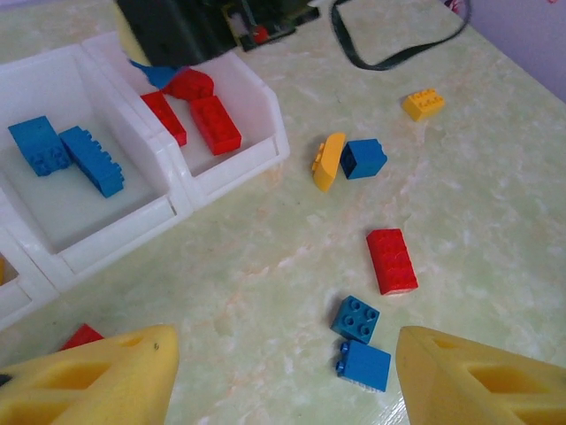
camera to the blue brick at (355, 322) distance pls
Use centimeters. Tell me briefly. I'd estimate 30.6 cm.
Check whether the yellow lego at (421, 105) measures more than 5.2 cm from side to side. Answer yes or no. no
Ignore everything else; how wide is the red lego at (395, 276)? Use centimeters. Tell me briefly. It measures about 3.6 cm.
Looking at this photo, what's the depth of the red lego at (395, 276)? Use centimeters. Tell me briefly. Its depth is about 33.7 cm.
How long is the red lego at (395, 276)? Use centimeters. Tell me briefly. Around 6.4 cm long.
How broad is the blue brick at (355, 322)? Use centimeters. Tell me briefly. Maybe 3.4 cm.
